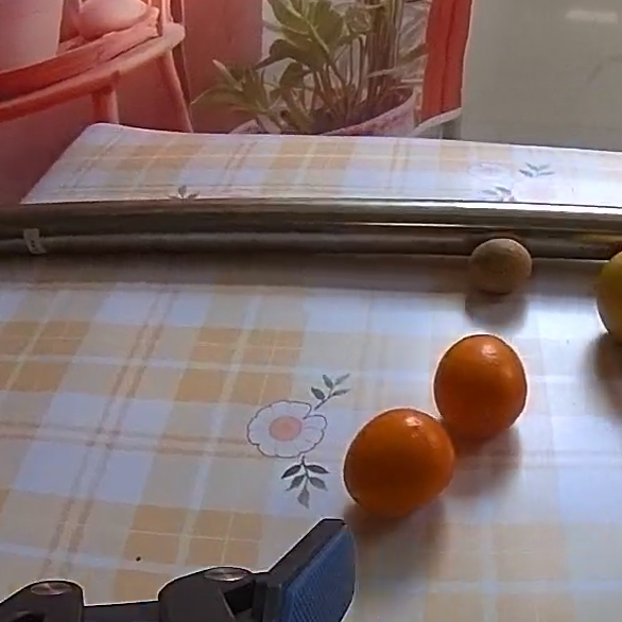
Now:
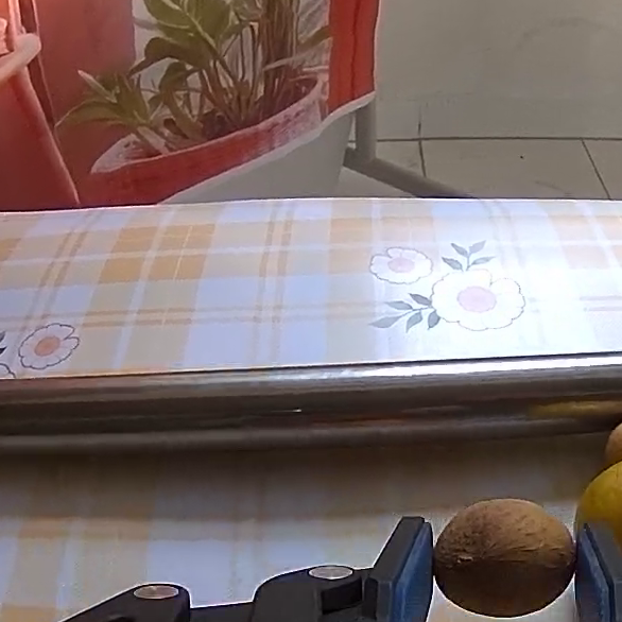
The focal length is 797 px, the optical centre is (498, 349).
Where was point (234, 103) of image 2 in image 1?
[341, 103]
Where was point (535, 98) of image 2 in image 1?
[604, 126]
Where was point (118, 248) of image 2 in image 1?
[282, 152]
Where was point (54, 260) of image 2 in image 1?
[233, 156]
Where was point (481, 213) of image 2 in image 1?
[548, 149]
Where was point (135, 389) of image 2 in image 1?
[312, 205]
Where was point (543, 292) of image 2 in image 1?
[589, 192]
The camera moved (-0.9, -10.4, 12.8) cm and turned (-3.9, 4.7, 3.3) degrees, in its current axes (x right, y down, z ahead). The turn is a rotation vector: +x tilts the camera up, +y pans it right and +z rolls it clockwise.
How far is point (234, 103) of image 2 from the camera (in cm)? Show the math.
Same point in image 1: (341, 103)
Lens distortion: too large to triangulate
Depth by eye ≈ 87.4 cm
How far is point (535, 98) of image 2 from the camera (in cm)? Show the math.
Same point in image 1: (604, 126)
Lens distortion: too large to triangulate
Depth by eye ≈ 136.0 cm
